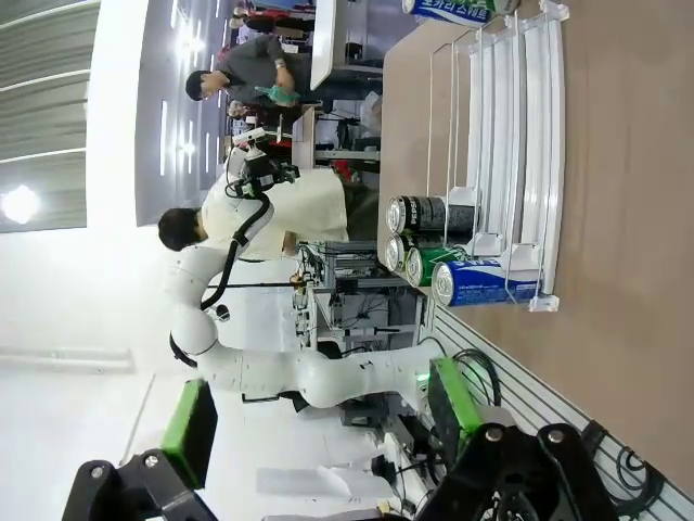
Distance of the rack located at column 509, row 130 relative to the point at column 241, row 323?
3.25m
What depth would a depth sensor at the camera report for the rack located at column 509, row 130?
0.50m
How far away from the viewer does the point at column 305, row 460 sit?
3.18m
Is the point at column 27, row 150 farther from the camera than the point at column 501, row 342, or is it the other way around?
the point at column 27, row 150
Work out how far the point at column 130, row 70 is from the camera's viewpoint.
3.71m
